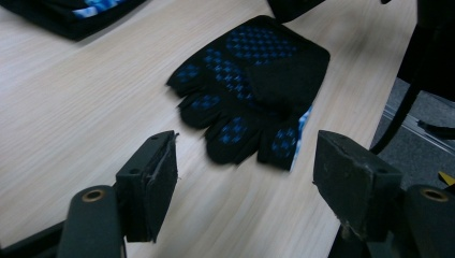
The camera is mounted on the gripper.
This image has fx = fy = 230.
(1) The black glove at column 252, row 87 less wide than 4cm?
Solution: nope
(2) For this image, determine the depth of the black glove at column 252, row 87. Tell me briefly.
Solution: The black glove at column 252, row 87 is at a depth of 15cm.
